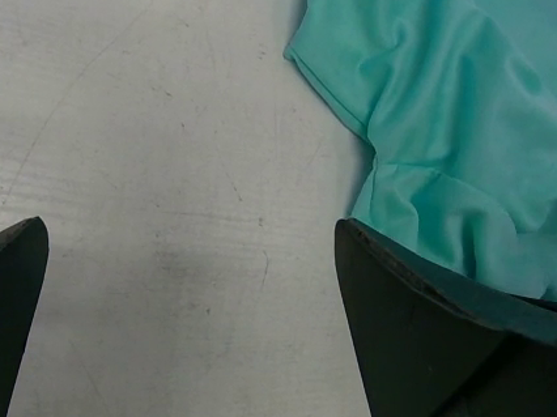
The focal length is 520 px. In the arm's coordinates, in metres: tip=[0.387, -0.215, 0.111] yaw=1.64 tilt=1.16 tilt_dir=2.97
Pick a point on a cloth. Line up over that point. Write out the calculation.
Cloth: pixel (449, 58)
Going straight down, the gripper lands at: (101, 244)
Offset right in the picture: about 0.182 m
Offset up in the picture: about 0.111 m
Picture right, in the arm's axes = (cos(yaw), sin(yaw)) = (cos(1.64), sin(1.64)) = (-0.069, 0.998)
Picture up, in the arm's axes = (-sin(yaw), cos(yaw)) = (-0.998, -0.069)
Move = offset right * picture right + offset up * picture up = 0.182 * (-0.069, 0.998) + 0.111 * (-0.998, -0.069) = (-0.123, 0.174) m
New position = tip + move = (0.387, -0.215) + (-0.123, 0.174) = (0.264, -0.041) m
Length of the move = sqrt((-0.123)^2 + 0.174^2) = 0.213 m
Lined up to begin with (within 0.02 m)? 0.213 >= 0.02, so no
